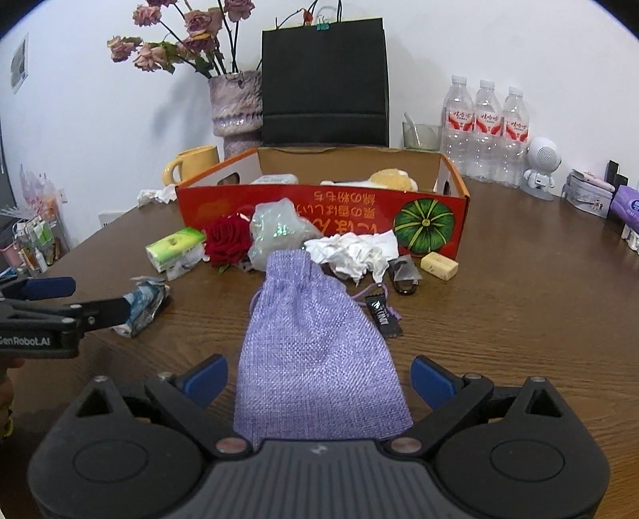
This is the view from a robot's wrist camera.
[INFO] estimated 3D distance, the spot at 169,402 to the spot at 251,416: 3.6 inches
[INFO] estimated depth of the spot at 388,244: 11.0 inches
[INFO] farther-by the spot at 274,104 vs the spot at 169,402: 18.1 inches
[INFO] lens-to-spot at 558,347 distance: 7.3 inches
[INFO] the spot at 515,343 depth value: 7.7 inches
